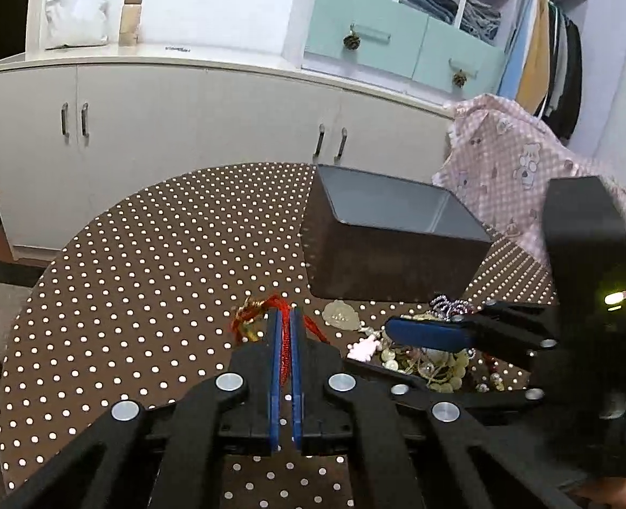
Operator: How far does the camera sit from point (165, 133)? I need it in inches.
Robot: Around 31.6 in
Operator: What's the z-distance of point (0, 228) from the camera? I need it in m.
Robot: Around 1.011 m
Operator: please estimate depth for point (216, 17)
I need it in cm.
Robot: Around 96.1 cm
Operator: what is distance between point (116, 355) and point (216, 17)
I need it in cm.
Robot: Around 123.8 cm
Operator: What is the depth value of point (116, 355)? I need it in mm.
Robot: Around 163 mm
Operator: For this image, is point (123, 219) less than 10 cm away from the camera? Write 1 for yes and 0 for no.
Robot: 0
